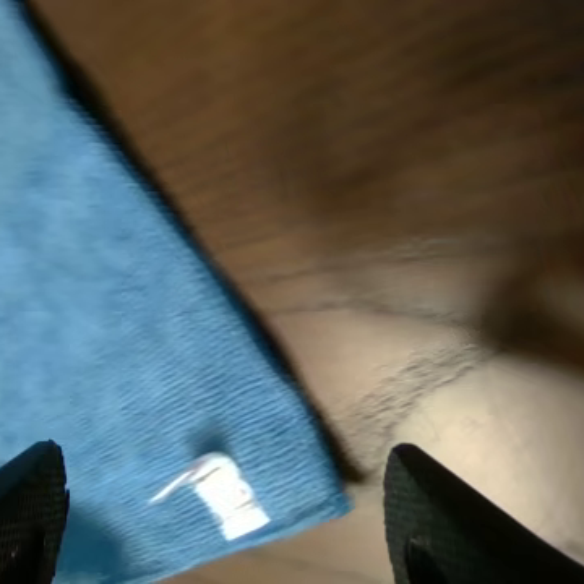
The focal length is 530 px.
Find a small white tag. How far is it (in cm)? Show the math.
Location: (216, 480)
Edge pixels: (184, 472), (238, 535)
Apparent size = √((238 − 184)² + (535 − 472)²) = 83 px
True size ≈ 2.5 cm
Distance from the camera = focal length × true size / apparent size = 530 × 2.5 / 83 = 16.0 cm
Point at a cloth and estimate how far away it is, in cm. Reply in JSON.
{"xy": [18, 309], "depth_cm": 20.5}
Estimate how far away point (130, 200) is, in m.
0.153
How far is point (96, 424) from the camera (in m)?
0.195
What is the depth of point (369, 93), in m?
0.108
